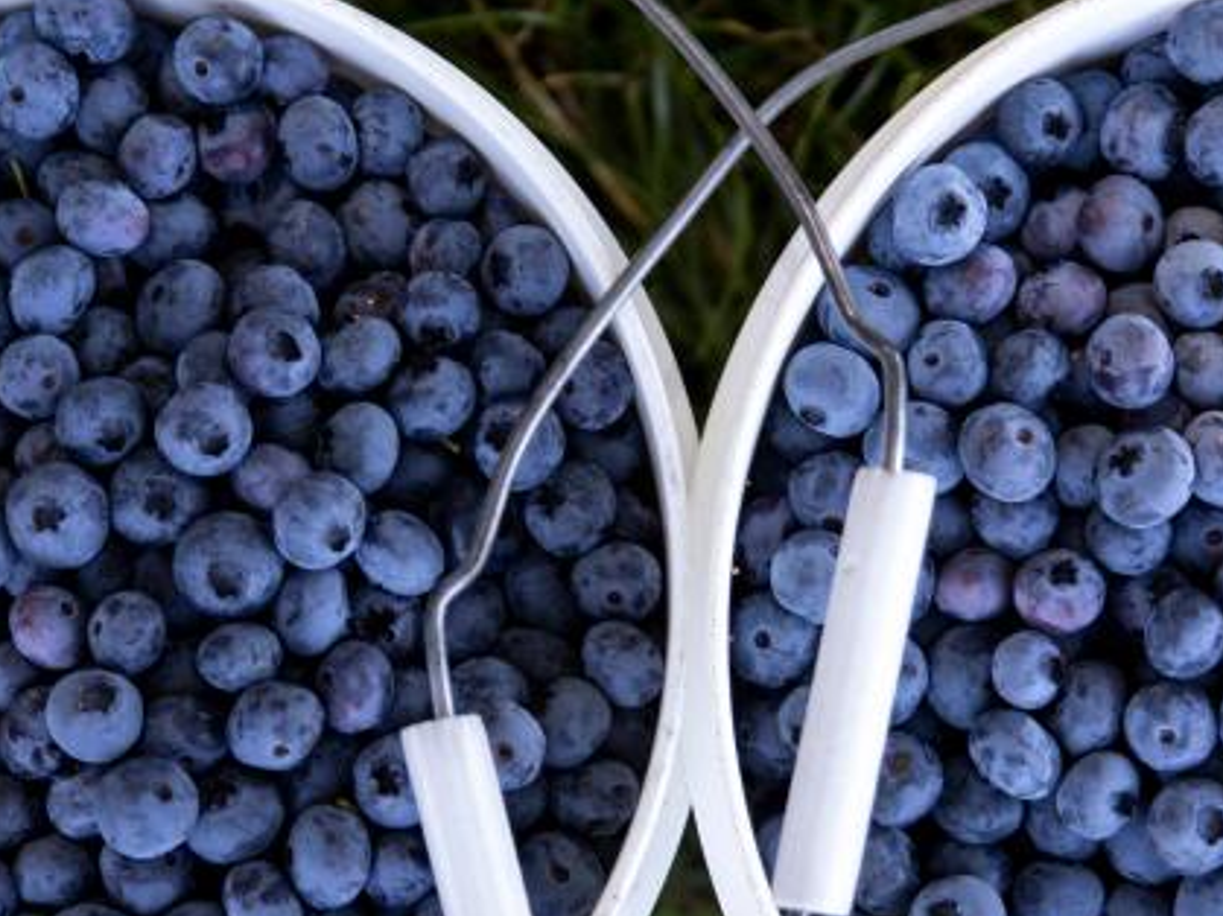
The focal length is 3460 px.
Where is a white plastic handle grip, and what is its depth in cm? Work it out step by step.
Pixel: (850, 689)
Endpoints: (809, 911), (897, 474)
Apparent size = sqrt((897 - 809)^2 + (911 - 474)^2) = 446 px
Real size: about 7.2 cm
Depth = focal length * real size / apparent size = 3460 * 7.2 / 446 = 55.9 cm
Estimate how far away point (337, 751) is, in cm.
60.4
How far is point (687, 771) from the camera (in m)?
0.607
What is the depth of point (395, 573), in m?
0.600
